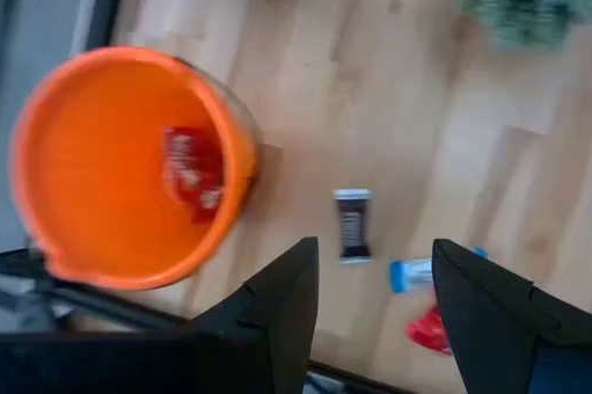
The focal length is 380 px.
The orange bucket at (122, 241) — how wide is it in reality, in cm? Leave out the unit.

17.1

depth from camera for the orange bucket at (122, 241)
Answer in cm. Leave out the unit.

30.1

